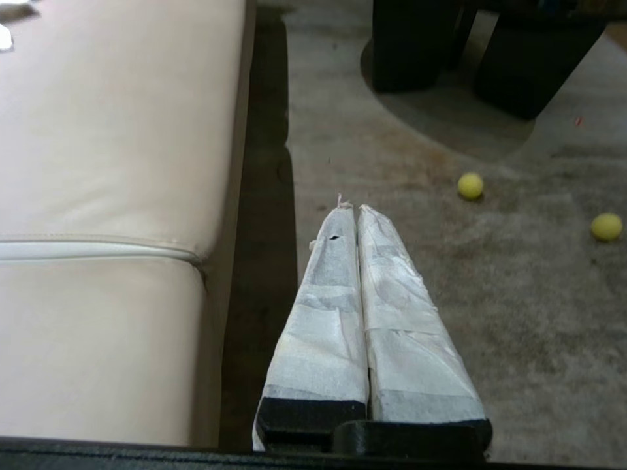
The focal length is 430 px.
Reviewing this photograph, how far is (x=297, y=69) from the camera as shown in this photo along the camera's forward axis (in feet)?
5.054

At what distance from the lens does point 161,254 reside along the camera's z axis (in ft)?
1.351

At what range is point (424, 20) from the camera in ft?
4.177

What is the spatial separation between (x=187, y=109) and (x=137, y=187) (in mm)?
155

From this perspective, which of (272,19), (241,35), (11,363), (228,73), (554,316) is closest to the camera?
(11,363)

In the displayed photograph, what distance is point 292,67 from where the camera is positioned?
60.83 inches

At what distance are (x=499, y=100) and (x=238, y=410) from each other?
1.300m

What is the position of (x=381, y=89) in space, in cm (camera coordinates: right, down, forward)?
(23.4, -49.8, 145.4)

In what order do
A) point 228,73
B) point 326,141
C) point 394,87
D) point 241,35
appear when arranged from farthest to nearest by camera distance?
point 394,87, point 326,141, point 241,35, point 228,73

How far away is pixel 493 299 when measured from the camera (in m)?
0.931

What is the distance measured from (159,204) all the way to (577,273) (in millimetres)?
972

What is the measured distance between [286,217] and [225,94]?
0.474 metres

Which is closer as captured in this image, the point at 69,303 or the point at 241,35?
the point at 69,303

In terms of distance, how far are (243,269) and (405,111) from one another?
0.821 m

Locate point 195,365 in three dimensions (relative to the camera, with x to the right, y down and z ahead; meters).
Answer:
(-0.099, 0.110, 0.353)

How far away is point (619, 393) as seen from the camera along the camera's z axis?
0.806 metres

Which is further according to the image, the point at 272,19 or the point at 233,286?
the point at 272,19

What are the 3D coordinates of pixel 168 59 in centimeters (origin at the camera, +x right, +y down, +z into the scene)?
(-21.8, -26.2, 63.6)

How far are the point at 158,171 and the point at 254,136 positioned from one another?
2.593 feet

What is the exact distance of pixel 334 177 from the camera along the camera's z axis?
1.160 m

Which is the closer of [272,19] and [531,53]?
[531,53]

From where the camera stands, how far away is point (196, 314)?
37.8 centimetres

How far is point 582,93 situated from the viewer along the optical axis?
1.595 meters
